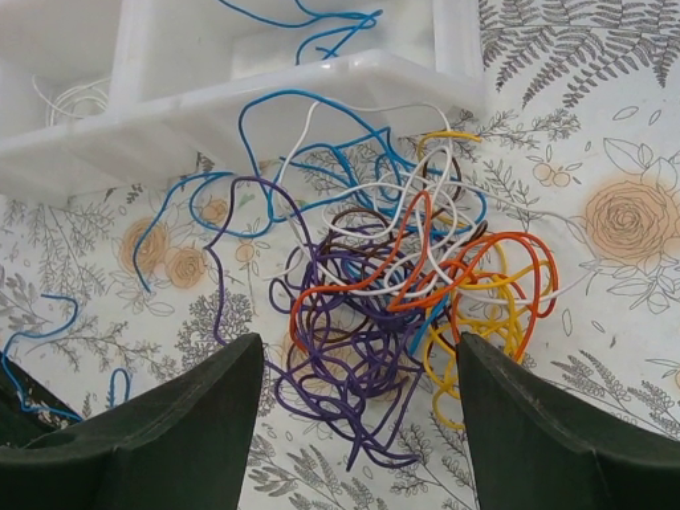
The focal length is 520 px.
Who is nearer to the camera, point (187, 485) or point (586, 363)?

point (187, 485)

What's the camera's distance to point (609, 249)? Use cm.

24.1

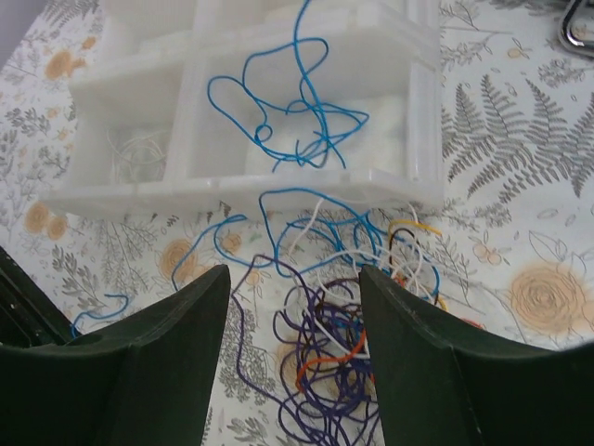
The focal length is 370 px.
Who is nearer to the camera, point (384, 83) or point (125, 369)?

point (125, 369)

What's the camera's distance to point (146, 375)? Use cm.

6.8

